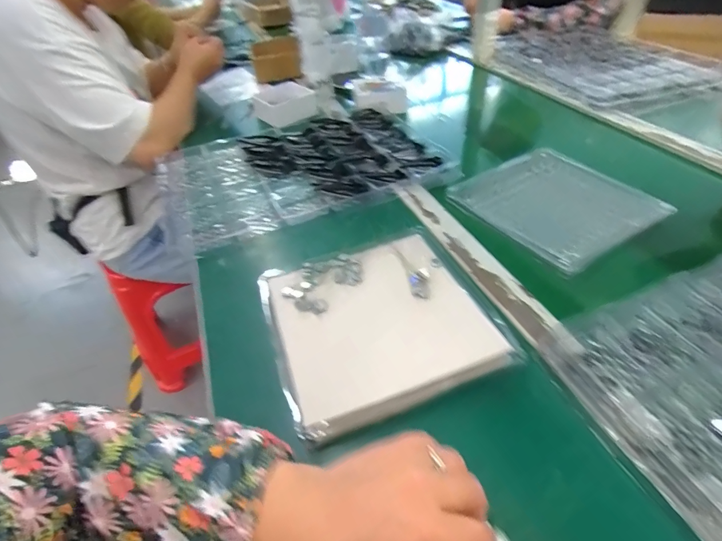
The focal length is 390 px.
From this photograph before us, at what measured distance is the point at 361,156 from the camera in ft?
2.252

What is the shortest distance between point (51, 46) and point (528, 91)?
941 millimetres

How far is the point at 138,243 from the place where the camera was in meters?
0.946

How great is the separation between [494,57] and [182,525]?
1.191 m

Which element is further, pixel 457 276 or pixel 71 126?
pixel 71 126

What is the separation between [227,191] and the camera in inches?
24.88

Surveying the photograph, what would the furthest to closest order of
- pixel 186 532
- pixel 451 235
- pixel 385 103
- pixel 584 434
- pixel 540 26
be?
1. pixel 540 26
2. pixel 385 103
3. pixel 451 235
4. pixel 584 434
5. pixel 186 532

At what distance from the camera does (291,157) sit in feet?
2.288

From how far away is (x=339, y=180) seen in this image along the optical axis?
628 mm

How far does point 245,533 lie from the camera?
22.0 cm

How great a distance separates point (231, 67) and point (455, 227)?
1.047m

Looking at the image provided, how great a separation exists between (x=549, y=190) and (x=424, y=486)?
0.502 metres

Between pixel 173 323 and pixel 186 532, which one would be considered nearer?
pixel 186 532

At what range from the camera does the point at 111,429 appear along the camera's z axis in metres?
0.263

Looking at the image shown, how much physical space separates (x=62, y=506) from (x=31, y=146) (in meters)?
0.915

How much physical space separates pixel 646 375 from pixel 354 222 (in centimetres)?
37.2

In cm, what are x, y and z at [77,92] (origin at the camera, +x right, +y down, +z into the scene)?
(-52.0, -32.6, 72.2)

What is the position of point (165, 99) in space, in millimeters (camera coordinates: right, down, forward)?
(-436, -380, 876)

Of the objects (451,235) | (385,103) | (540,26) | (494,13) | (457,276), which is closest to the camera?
(457,276)

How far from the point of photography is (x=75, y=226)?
3.048ft

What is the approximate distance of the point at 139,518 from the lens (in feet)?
0.775

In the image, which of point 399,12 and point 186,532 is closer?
point 186,532

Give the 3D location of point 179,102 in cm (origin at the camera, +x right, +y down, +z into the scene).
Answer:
(-40.7, -37.6, 88.1)
